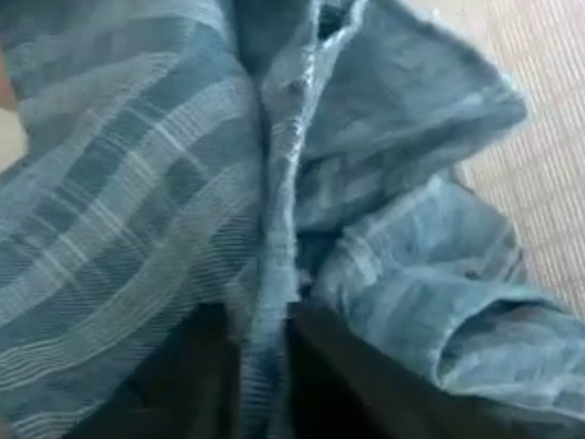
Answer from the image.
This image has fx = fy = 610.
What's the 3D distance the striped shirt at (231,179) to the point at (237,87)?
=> 18 mm
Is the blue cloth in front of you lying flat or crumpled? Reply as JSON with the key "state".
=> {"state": "crumpled"}
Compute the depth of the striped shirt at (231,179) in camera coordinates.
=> 100 mm
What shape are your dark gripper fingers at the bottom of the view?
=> Long and narrow, angled inward
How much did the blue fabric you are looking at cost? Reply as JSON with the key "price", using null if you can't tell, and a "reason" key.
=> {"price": null, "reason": "I can't tell the price from a photo"}
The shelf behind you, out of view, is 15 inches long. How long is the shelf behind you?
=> The shelf behind me is 15 inches long.
